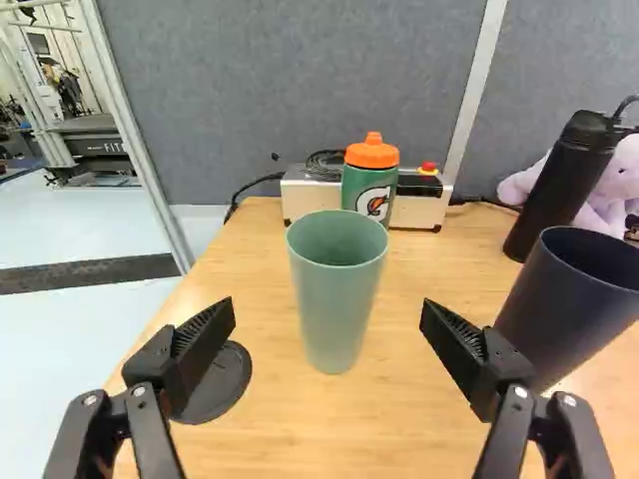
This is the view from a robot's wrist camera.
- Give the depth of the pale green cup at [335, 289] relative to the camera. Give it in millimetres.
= 182
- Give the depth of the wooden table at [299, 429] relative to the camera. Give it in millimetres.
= 228
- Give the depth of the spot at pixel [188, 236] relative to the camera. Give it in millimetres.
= 796
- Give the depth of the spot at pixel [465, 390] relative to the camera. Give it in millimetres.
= 124
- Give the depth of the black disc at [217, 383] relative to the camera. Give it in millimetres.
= 260
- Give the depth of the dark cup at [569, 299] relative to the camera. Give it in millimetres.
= 175
